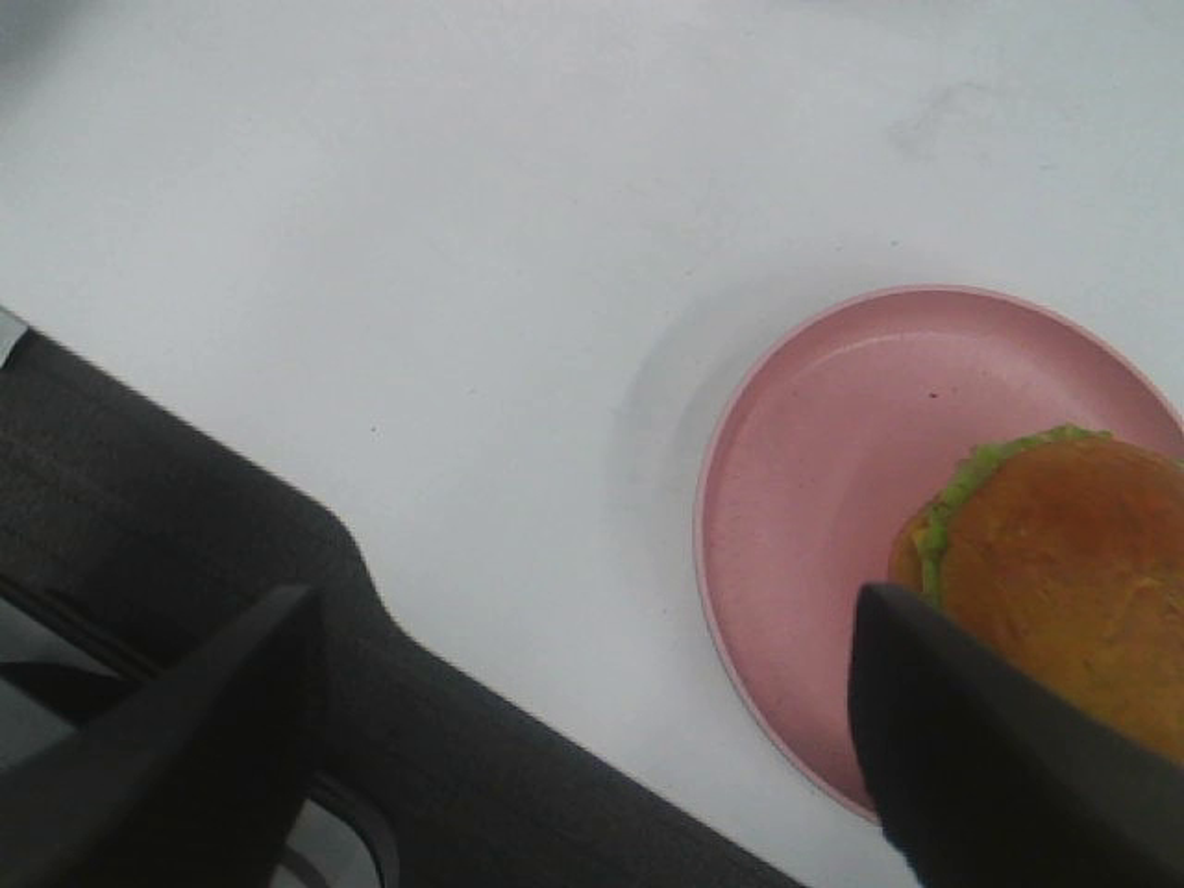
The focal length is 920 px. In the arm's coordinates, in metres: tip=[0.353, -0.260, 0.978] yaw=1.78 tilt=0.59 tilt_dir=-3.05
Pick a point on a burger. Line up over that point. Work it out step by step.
Burger: at (1049, 587)
Where the gripper would land: (528, 624)
Error right in the image ≈ 0.150 m
Error up in the image ≈ 0.012 m
Image right, in the arm's axes = (cos(yaw), sin(yaw)) = (cos(1.78), sin(1.78)) = (-0.208, 0.978)
Image up, in the arm's axes = (-sin(yaw), cos(yaw)) = (-0.978, -0.208)
Move = error right · image right + error up · image up = 0.150 · (-0.208, 0.978) + 0.012 · (-0.978, -0.208) = (-0.043, 0.144) m
Target = tip + move = (0.353, -0.260) + (-0.043, 0.144) = (0.310, -0.116) m
Length of the move = √((-0.043)² + 0.144²) = 0.150 m
Lined up before the move (within 0.02 m)? 0.150 ≥ 0.02, so no
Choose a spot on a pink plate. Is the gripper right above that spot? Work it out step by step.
Pink plate: at (835, 463)
Where the gripper would land: (528, 624)
Error right in the image ≈ 0.123 m
Error up in the image ≈ 0.063 m
Image right, in the arm's axes = (cos(yaw), sin(yaw)) = (cos(1.78), sin(1.78)) = (-0.208, 0.978)
Image up, in the arm's axes = (-sin(yaw), cos(yaw)) = (-0.978, -0.208)
Move = error right · image right + error up · image up = 0.123 · (-0.208, 0.978) + 0.063 · (-0.978, -0.208) = (-0.087, 0.107) m
Target = tip + move = (0.353, -0.260) + (-0.087, 0.107) = (0.266, -0.153) m
Length of the move = √((-0.087)² + 0.107²) = 0.138 m
Lined up (within 0.02 m)? 0.138 ≥ 0.02, so no
